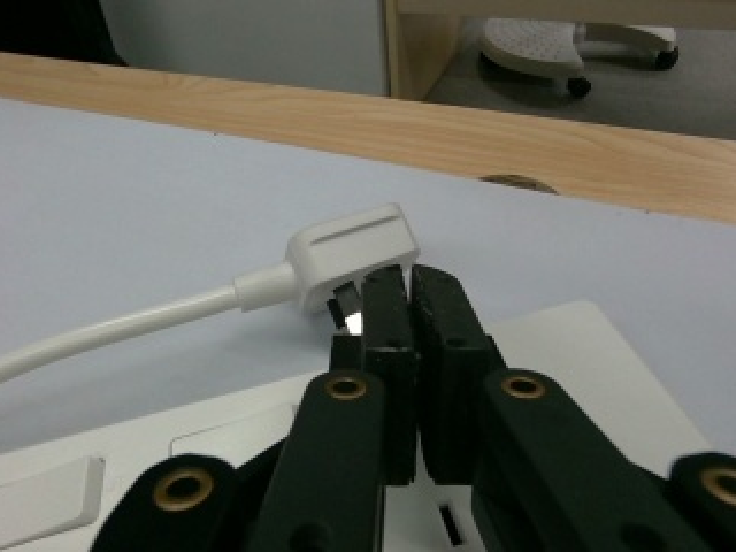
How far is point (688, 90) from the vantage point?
1.511 meters

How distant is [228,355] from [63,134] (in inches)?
7.97

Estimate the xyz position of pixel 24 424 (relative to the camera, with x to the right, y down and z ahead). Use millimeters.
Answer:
(-100, 43, 144)

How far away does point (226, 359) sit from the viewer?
154 mm

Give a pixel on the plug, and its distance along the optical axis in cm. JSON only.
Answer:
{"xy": [355, 254], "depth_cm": 13.6}

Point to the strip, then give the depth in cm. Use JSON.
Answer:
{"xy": [24, 493], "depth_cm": 10.2}

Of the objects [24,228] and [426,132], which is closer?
[24,228]

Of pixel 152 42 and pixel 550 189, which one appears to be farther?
pixel 152 42

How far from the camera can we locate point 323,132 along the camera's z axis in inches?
11.49

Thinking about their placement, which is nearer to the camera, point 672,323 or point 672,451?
point 672,451

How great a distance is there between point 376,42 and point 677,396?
4.285 ft

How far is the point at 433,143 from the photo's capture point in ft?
0.897

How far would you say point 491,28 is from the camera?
1641mm

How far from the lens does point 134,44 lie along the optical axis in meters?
1.539

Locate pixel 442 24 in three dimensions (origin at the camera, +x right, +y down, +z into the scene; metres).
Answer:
(0.237, -0.798, 1.578)

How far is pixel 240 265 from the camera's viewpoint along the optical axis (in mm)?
185

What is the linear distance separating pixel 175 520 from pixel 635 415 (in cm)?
9.3

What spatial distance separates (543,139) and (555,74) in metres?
1.446

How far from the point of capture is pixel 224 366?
0.153 meters
